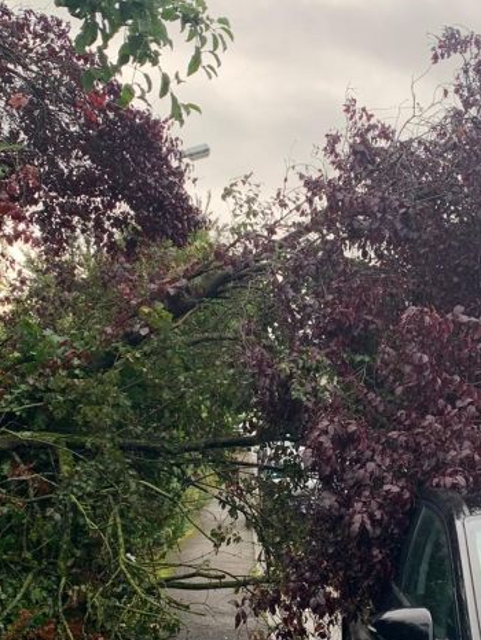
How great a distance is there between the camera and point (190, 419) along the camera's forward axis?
22.8ft

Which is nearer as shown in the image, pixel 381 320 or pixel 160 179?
pixel 381 320

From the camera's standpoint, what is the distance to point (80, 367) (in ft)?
20.8

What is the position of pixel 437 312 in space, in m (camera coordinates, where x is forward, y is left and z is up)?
(5.78, -1.34, 0.05)

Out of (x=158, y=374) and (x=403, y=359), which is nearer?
(x=403, y=359)

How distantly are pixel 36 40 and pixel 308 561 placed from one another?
14.5ft

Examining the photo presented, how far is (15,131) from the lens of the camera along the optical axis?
6.87 metres

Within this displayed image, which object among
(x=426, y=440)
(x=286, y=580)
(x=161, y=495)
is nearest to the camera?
(x=426, y=440)

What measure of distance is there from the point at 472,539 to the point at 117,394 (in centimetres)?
368

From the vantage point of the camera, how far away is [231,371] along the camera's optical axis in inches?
257

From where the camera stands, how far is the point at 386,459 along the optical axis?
472 cm

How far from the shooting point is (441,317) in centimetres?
539

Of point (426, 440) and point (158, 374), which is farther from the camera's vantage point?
point (158, 374)

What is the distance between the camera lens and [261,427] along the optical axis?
6233 mm

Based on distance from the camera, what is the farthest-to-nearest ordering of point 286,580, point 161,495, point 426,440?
point 161,495
point 286,580
point 426,440

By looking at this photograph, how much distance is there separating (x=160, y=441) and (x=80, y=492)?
1.04 m

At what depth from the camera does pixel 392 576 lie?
4.58 metres

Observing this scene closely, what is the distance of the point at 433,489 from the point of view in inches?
169

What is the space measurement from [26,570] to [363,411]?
257 cm

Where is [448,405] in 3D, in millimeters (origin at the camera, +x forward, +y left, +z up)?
(4906, -1216, -498)

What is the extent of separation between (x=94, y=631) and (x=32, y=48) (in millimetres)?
4337

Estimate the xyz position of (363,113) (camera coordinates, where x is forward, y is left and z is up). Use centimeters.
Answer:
(653, -92, 150)

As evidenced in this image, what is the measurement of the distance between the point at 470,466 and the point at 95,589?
277 centimetres
